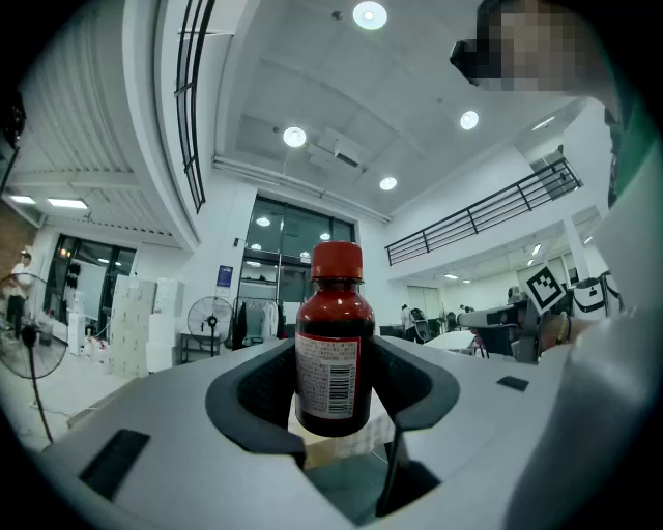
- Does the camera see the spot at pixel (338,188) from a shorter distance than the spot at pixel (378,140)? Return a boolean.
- False
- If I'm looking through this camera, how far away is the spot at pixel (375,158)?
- Approximately 4.87 meters
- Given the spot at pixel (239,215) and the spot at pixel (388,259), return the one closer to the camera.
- The spot at pixel (239,215)
